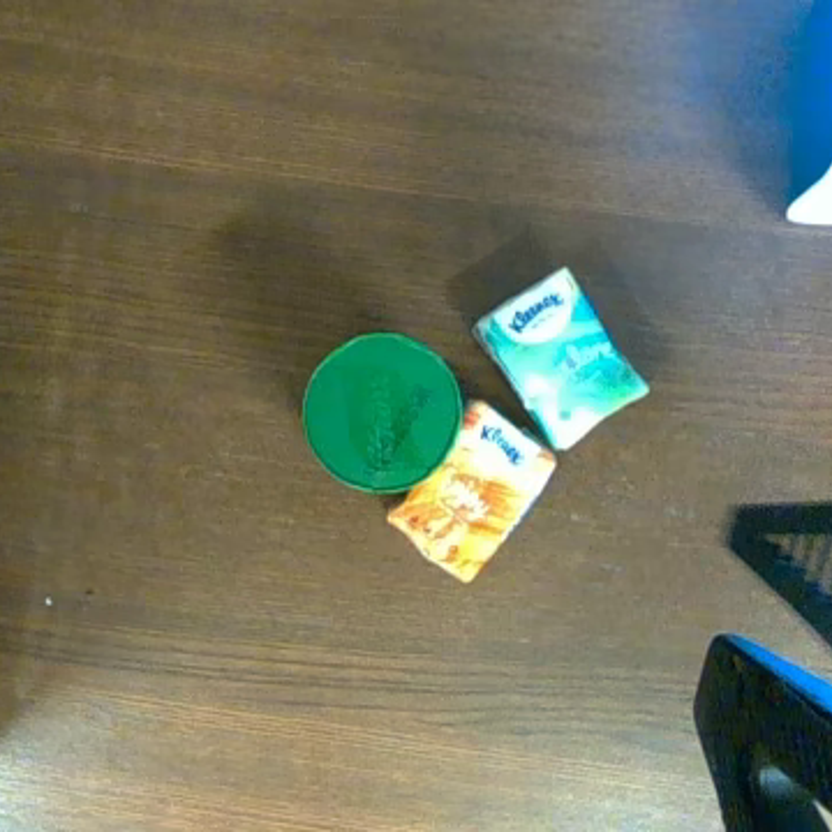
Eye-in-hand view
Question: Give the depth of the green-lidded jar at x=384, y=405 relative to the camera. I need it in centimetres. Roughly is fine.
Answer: 31 centimetres

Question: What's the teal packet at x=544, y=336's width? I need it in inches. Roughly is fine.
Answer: 2 inches

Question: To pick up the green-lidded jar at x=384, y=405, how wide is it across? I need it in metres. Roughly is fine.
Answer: 0.06 metres

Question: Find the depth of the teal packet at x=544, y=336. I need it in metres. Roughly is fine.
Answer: 0.36 metres

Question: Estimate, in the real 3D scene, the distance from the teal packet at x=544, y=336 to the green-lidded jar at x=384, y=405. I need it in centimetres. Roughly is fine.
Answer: 10 centimetres

